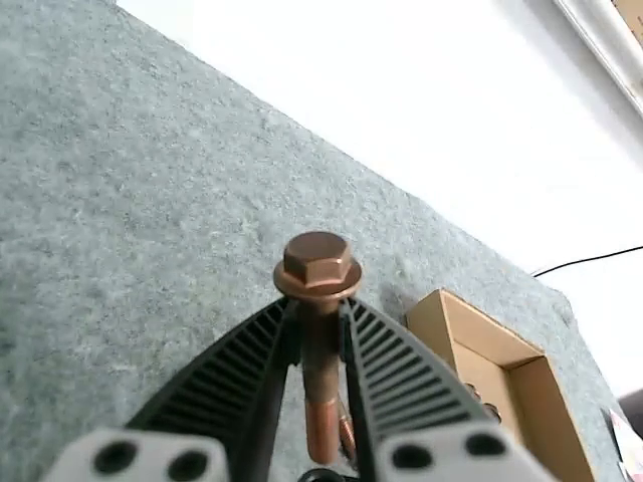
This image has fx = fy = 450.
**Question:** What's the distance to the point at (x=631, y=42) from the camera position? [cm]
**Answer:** 46.5 centimetres

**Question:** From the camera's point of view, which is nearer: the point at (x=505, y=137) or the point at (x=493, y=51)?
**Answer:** The point at (x=493, y=51)

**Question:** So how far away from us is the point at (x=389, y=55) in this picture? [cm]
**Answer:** 43.7 centimetres

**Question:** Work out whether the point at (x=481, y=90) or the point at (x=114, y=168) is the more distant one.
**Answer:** The point at (x=481, y=90)

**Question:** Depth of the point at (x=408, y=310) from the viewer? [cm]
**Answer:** 38.5 centimetres

